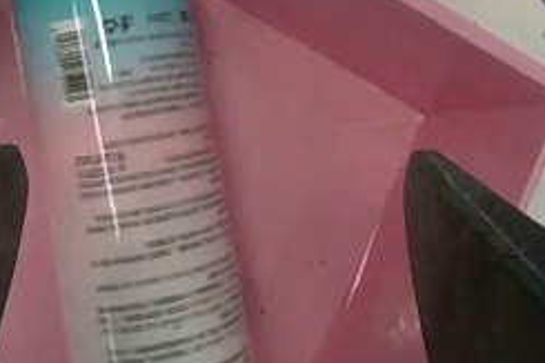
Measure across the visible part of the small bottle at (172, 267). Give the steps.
True size ≈ 4.1 cm
Edges: (60, 286), (233, 257)
Apparent size = √((233 − 60)² + (286 − 257)²) = 175 px
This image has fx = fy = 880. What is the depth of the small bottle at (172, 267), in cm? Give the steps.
Distance from the camera = focal length × true size / apparent size = 880 × 4.1 / 175 = 20.6 cm
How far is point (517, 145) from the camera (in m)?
0.210
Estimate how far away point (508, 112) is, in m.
0.221
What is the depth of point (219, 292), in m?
0.203
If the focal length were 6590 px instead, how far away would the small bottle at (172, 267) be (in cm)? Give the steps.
Distance from the camera = focal length × true size / apparent size = 6590 × 4.1 / 175 = 154.4 cm
